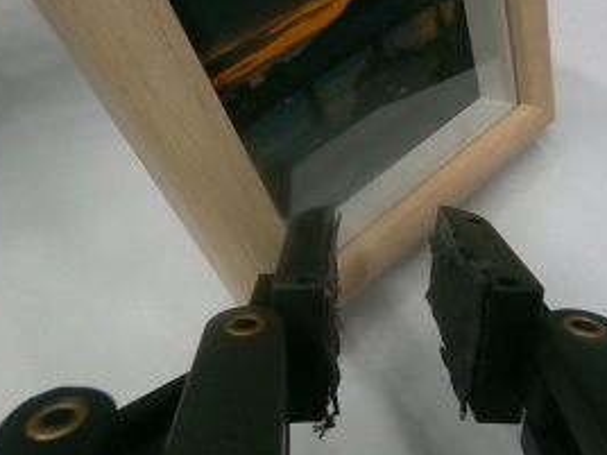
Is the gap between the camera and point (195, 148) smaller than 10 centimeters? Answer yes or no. Yes
